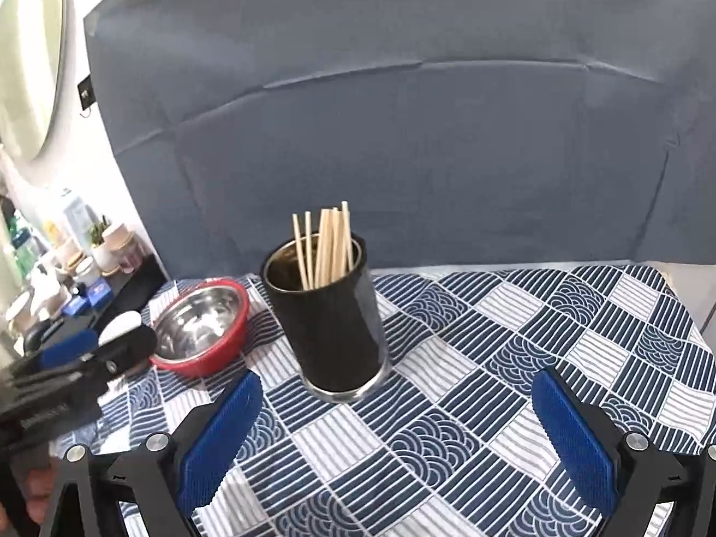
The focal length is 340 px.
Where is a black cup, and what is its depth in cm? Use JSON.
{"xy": [334, 328], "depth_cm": 30.9}
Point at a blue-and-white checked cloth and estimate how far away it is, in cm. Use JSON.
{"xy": [434, 488], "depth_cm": 27.6}
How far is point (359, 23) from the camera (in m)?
0.321
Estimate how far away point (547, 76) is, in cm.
33.0
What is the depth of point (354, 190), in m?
0.467
